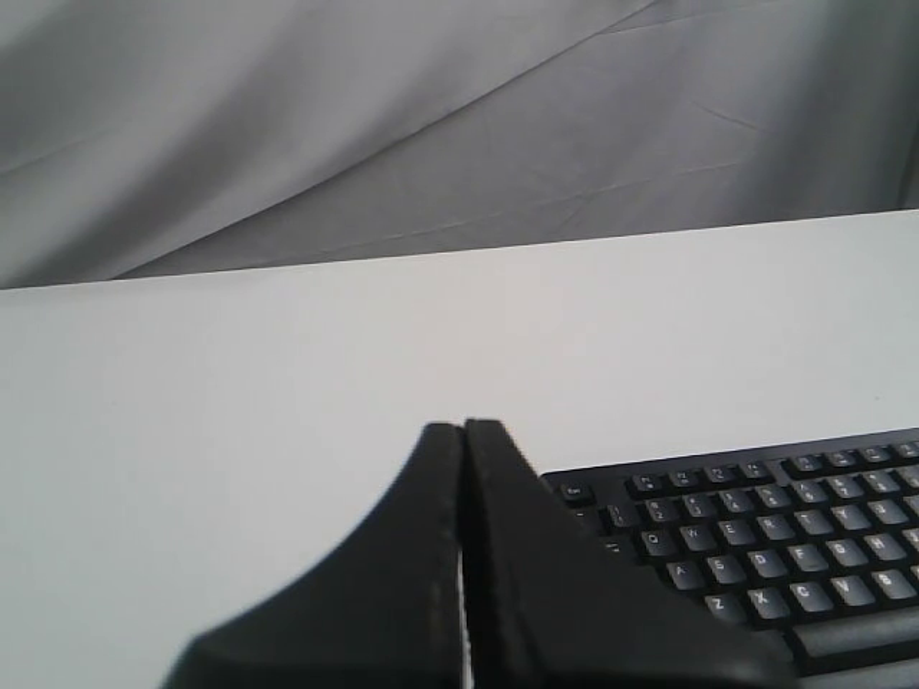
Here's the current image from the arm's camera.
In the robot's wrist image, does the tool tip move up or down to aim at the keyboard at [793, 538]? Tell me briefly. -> Direction: down.
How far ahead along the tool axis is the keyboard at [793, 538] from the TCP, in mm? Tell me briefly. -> I'd say 167 millimetres.
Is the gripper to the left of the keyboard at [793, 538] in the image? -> yes
